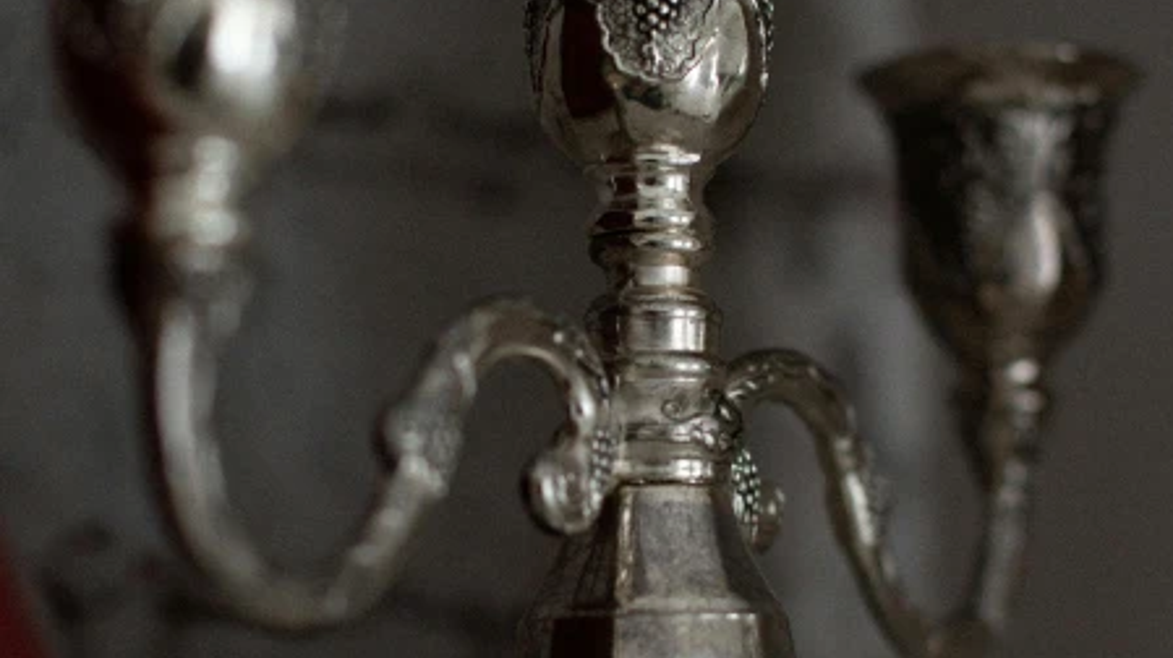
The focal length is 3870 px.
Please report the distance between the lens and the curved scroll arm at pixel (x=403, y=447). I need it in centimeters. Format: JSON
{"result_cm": 48.7}
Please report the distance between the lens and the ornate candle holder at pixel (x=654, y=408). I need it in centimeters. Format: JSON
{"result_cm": 51.5}
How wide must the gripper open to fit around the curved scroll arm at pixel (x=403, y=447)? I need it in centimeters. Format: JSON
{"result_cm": 5.6}
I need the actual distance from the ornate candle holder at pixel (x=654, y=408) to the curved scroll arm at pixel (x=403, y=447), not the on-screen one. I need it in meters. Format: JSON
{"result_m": 0.042}
